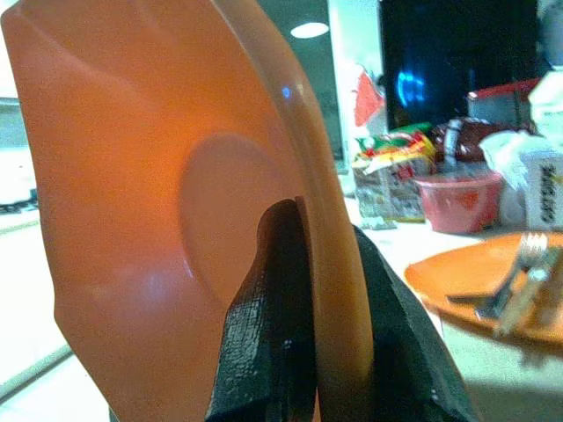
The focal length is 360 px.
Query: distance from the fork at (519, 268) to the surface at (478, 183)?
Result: ~20 cm
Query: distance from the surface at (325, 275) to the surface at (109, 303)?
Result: ~16 cm
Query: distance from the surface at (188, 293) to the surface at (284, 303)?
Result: ~13 cm
